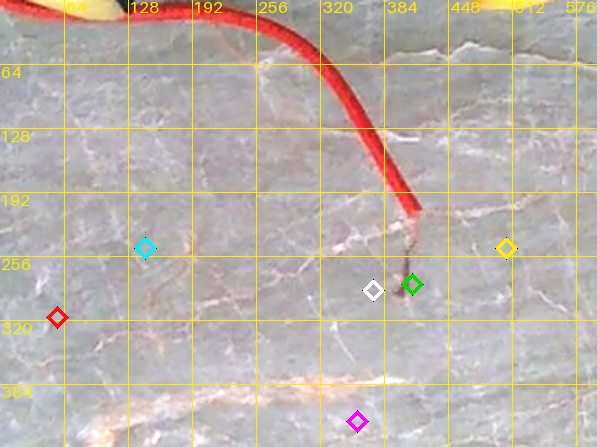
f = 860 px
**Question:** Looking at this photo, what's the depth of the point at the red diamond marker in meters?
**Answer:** That's 0.245 m.

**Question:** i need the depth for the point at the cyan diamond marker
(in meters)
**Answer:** The point at the cyan diamond marker sits about 0.230 m away.

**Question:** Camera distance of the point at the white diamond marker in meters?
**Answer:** 0.232 m.

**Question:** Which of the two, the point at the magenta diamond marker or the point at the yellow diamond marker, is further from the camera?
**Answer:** The point at the magenta diamond marker lies farther out.

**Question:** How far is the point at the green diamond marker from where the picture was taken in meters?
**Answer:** It's roughly 0.230 m from the lens.

